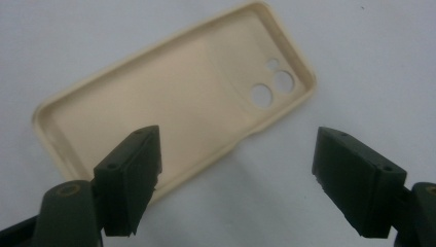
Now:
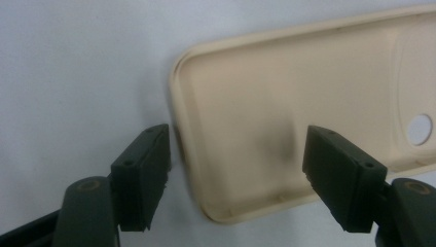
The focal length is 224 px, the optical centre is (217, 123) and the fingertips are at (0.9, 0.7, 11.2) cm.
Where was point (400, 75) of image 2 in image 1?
[224, 65]
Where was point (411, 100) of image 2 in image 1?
[243, 78]
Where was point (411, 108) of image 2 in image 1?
[245, 83]
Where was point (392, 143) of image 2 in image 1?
[243, 113]
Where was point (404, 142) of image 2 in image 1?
[253, 109]
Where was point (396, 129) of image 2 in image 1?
[242, 101]
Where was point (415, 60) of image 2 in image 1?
[229, 52]
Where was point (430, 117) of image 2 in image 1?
[264, 84]
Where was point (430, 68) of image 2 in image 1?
[244, 53]
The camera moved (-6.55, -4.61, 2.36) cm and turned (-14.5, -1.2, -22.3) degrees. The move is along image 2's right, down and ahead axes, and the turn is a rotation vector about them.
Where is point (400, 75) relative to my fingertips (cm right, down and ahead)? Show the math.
Match in image 1: (224, 65)
Lens distortion: small
With the camera's turn undone = (224, 65) rotated by (14.5, 1.2, 22.3) degrees = (265, 9)
Shift in x = 265 - 400 = -135 px
Pixels from centre = 265 - 217 = 48 px
Depth = (focal length × move right - pixels from centre × move ahead) / shift = (224 × (-6.55) - 48 × 2.36) / (-135) = (-1467.2 - 113.28) / (-135) = -1580.48 / (-135) = 11.7 cm
Right of the camera = (x - centre x) × depth / focal length = (400 - 217) × 11.7 / 224 = 9.6 cm
Down from the camera = (y - centre y) × depth / focal length = (75 - 123) × 11.7 / 224 = -2.5 cm
From the fingertips = (right, down, depth) - fingertips = (9.6, -2.5, 11.7) - (0.9, 0.7, 11.2) = (8.7, -3.2, 0.5) cm
Between the fingers? no
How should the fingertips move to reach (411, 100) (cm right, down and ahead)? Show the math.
Match in image 1: (243, 78)
Lens distortion: small
With the camera's turn undone = (243, 78) rotated by (14.5, 1.2, 22.3) degrees = (278, 32)
Shift in x = 278 - 411 = -133 px
Pixels from centre = 278 - 217 = 61 px
Depth = (focal length × move right - pixels from centre × move ahead) / shift = (224 × (-6.55) - 61 × 2.36) / (-133) = (-1467.2 - 143.96) / (-133) = -1611.16 / (-133) = 12.1 cm
Right of the camera = (x - centre x) × depth / focal length = (411 - 217) × 12.1 / 224 = 10.5 cm
Down from the camera = (y - centre y) × depth / focal length = (100 - 123) × 12.1 / 224 = -1.2 cm
From the fingertips = (right, down, depth) - fingertips = (10.5, -1.2, 12.1) - (0.9, 0.7, 11.2) = (9.6, -1.9, 0.9) cm
Between the fingers? no
